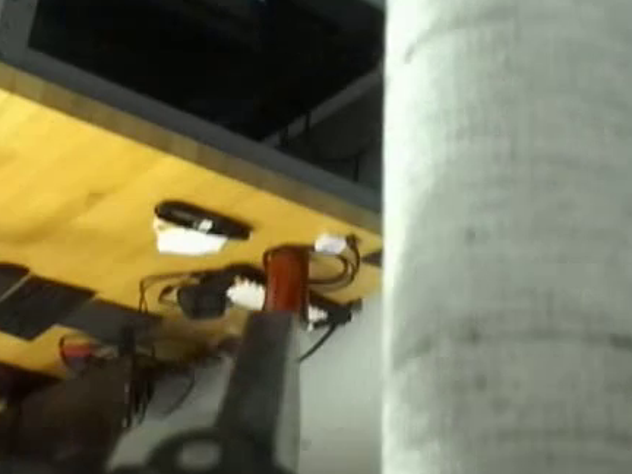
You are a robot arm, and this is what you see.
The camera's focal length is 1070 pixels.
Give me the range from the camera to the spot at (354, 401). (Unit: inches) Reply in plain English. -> In this image, the depth of the spot at (354, 401) is roughly 92.0 inches.
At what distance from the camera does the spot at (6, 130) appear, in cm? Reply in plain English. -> The spot at (6, 130) appears at a camera distance of 184.0 centimetres.
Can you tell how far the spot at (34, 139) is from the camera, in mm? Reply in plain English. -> The spot at (34, 139) appears at a camera distance of 1851 millimetres.
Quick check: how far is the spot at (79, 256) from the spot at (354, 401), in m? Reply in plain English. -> From the spot at (79, 256) to the spot at (354, 401) it is 0.667 metres.
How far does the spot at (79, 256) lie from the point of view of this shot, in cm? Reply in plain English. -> The estimated depth of the spot at (79, 256) from the camera is 232.6 centimetres.
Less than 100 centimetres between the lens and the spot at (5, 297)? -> no
